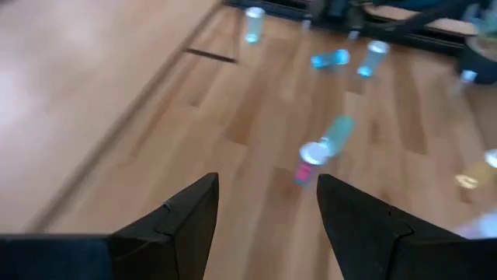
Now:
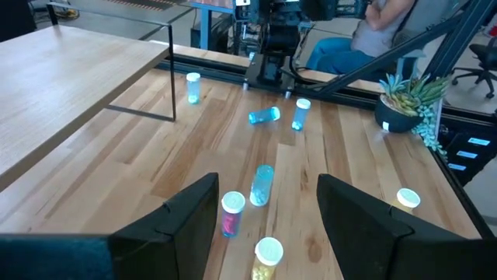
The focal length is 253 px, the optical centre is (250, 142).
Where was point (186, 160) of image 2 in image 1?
[252, 105]
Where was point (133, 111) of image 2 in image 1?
[192, 50]
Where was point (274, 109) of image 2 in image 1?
[339, 52]
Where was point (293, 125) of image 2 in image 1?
[361, 71]
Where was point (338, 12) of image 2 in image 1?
out of view
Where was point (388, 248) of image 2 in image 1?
on the gripper
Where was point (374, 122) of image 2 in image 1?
[452, 70]
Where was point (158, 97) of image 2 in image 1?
[215, 35]
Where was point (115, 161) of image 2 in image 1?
[183, 103]
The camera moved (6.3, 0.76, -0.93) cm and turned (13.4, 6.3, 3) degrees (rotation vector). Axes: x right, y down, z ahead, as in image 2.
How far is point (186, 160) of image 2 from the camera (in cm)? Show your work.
Same point in image 1: (252, 105)
Lens distortion: small
Corrected for the turn = (252, 105) rotated by (-13.4, -6.3, -3) degrees = (224, 165)
Disparity in x = 224 − 186 = 38 px
Pixels from centre = 224 − 250 = -26 px
Depth = (focal length × move right − pixels from centre × move ahead) ÷ disparity = (253 × 6.3 − (-26) × (-0.93)) ÷ 38 = (1593.9 − 24.18) ÷ 38 = 1569.72 ÷ 38 = 41.3 cm
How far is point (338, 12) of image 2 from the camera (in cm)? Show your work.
Same point in image 1: out of view, so can't triangulate
Depth ≈ 35.9 cm
